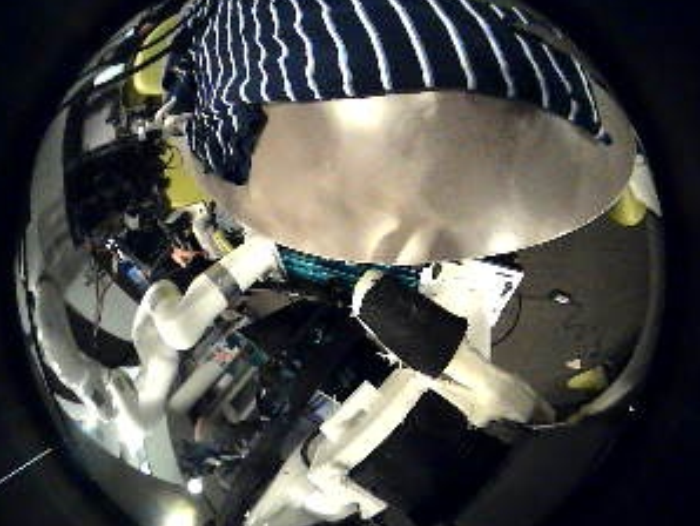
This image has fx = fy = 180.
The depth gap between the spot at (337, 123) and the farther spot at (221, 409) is 318.3 cm.
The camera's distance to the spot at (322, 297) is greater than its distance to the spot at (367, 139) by 23.8 cm.
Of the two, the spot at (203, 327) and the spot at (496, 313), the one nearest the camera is the spot at (496, 313).
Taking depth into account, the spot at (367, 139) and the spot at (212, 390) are 668.8 cm apart.
